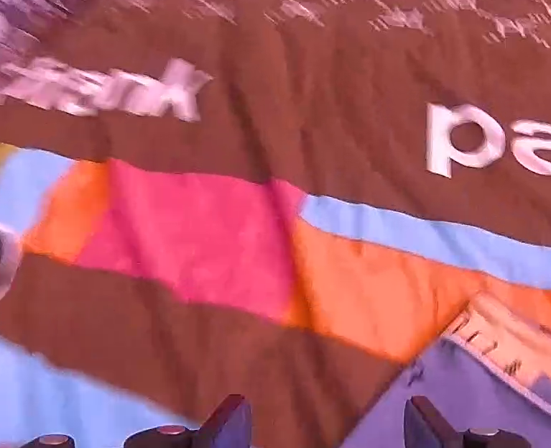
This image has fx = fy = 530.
Input: Distance between the bedspread seen at x=465, y=72 and the point at x=450, y=171 please
Output: 11.2 cm
Input: Distance between the point at x=253, y=357 and the pants seen at x=513, y=405 please
Output: 12.0 cm
Input: Distance between the point at x=383, y=328 and the point at x=148, y=44 please
Output: 37.4 cm
Input: Distance between the point at x=514, y=135 and the point at x=246, y=75 please
Output: 20.9 cm
Input: the bedspread seen at x=465, y=72 or the point at x=514, y=135 nearer to camera
Output: The point at x=514, y=135
